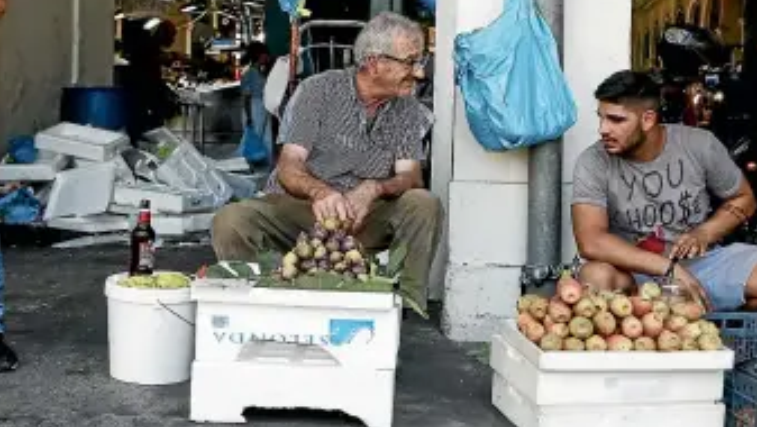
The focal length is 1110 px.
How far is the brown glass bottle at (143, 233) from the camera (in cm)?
410.2
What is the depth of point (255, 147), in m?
10.71
